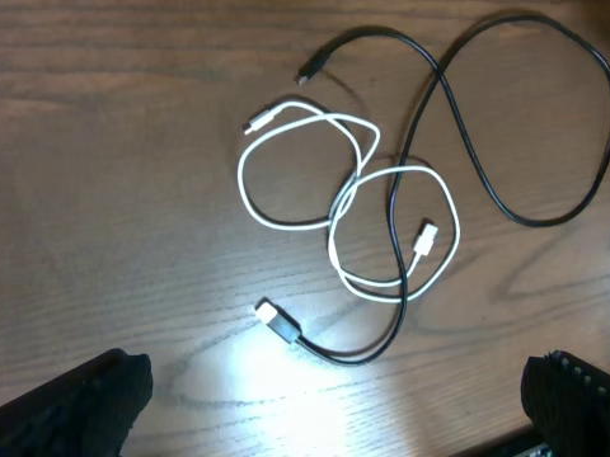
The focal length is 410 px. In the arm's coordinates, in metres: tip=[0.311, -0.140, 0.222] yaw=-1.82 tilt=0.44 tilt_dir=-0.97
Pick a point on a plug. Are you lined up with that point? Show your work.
Plug: at (422, 246)
Where the gripper would land: (248, 235)
Gap right in the picture ≈ 0.143 m
Gap up in the picture ≈ -0.013 m
Picture right, in the arm's axes = (cos(yaw), sin(yaw)) = (cos(-1.82), sin(-1.82)) = (-0.247, -0.969)
Picture up, in the arm's axes = (-sin(yaw), cos(yaw)) = (0.969, -0.247)
Move = gap right × picture right + gap up × picture up = 0.143 × (-0.247, -0.969) + (-0.013) × (0.969, -0.247) = (-0.048, -0.135) m
Goal = tip + move = (0.311, -0.140) + (-0.048, -0.135) = (0.263, -0.275) m
Length of the move = √((-0.048)² + (-0.135)²) = 0.143 m
Lined up (within 0.02 m)? 0.143 ≥ 0.02, so no
